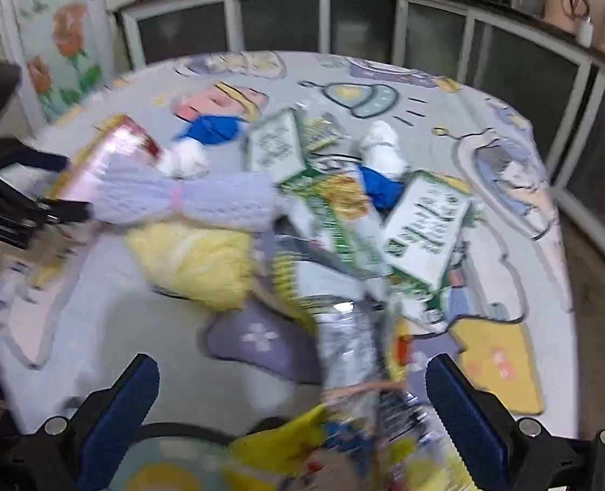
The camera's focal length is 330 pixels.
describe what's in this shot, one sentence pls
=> A table with a cartoon-print cloth holds a pile of snack-style packets and soft bundles of purple, yellow, blue and white fabric, with black gripper fingers at the bottom edge.
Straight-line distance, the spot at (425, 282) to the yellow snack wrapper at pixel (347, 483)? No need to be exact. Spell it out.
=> Fifteen centimetres
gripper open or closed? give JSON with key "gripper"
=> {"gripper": "open"}
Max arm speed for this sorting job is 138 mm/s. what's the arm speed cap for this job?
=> 138 mm/s
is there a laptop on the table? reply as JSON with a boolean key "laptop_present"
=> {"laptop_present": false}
